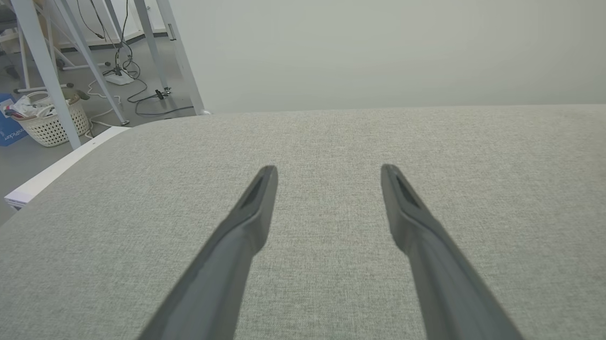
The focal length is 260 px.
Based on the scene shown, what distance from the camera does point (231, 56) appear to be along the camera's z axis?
58.7 cm

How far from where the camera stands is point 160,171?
301mm

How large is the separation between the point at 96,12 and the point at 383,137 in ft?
8.725

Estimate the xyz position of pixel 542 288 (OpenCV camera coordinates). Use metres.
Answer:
(0.155, 0.077, 0.158)

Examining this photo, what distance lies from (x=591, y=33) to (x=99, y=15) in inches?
112.71

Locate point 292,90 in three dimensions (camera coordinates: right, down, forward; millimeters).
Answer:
(-24, -191, 618)

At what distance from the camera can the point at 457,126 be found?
315mm

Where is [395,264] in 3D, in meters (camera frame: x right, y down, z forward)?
(0.065, 0.066, 0.183)

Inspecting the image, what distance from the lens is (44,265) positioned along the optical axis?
220mm

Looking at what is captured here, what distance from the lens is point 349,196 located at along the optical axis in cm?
23.5

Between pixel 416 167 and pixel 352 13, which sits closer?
pixel 416 167

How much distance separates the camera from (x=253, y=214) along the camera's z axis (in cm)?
8.0

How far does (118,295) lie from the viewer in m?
0.192

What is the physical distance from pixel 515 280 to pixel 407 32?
490mm

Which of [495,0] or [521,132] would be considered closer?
[521,132]

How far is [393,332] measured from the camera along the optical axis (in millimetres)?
153

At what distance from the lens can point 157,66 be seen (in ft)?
4.597

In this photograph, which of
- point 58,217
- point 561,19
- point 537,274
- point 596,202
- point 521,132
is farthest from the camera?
point 561,19

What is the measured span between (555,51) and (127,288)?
772 mm

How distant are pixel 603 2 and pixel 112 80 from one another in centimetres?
221.1

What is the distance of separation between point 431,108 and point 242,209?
0.373 m

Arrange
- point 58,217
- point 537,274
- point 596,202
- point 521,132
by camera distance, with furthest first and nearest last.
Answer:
1. point 521,132
2. point 58,217
3. point 596,202
4. point 537,274

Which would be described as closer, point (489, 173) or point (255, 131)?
point (489, 173)
